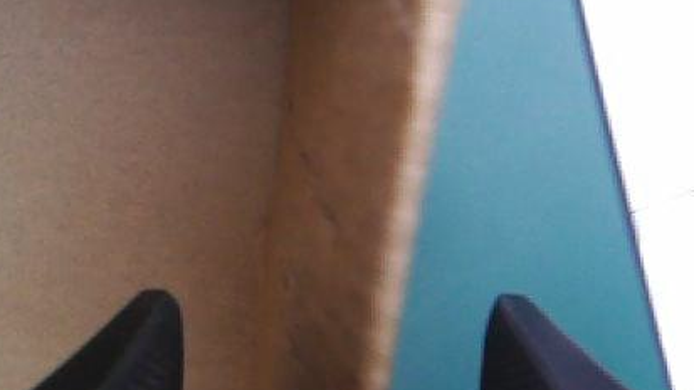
Relative to the end effector, the box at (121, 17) falls on the left.
Depth-wise, along the approach, the box lies in front of the fingers by 0.072 m.
In the camera picture, the vertical way to aim at the box is up.
